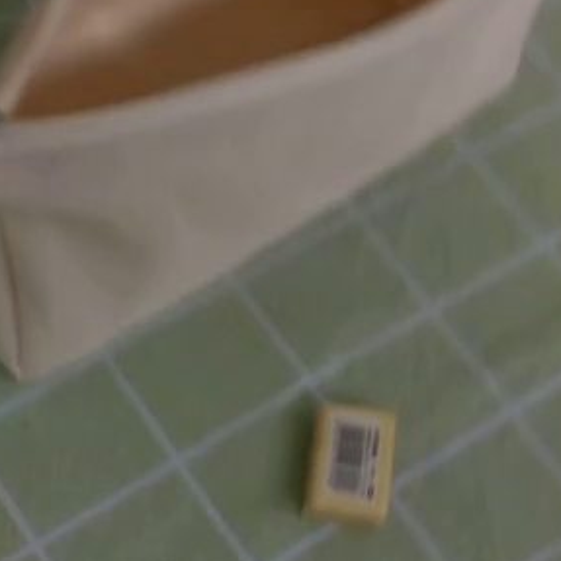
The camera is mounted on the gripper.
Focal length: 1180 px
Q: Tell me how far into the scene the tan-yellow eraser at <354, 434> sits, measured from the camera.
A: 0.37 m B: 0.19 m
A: A: 0.37 m
